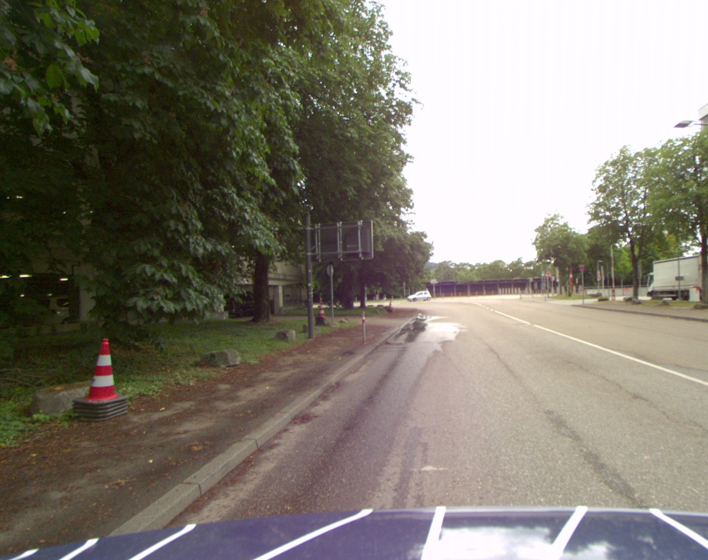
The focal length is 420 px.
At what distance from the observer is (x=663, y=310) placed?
18.9 m

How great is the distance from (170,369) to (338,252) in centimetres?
677

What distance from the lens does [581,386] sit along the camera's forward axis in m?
6.48

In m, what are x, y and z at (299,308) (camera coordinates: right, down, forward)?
(-3.76, 2.20, 33.54)

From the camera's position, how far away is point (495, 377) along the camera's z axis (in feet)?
25.6

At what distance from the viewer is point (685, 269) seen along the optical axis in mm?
27909

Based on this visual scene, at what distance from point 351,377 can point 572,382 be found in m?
4.42

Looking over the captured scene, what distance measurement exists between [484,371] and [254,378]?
4.66 metres

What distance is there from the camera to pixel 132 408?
21.6ft

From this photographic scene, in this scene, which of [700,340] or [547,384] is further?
[700,340]

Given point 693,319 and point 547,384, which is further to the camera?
point 693,319

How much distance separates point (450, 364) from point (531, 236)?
153 feet

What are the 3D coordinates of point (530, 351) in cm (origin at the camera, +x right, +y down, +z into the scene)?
(488, 194, 1060)

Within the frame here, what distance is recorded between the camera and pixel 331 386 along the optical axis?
7576mm

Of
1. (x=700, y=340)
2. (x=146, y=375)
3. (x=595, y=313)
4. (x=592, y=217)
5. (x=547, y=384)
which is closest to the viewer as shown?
(x=547, y=384)

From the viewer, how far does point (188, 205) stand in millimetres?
8162

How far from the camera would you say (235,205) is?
9123 millimetres

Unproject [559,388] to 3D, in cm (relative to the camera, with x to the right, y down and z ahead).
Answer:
(352, 184, 647)

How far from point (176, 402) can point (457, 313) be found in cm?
2564

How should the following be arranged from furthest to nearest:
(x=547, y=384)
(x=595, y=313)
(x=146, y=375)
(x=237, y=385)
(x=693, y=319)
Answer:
(x=595, y=313) → (x=693, y=319) → (x=146, y=375) → (x=237, y=385) → (x=547, y=384)

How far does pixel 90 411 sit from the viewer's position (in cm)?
563

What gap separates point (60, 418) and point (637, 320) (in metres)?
19.0
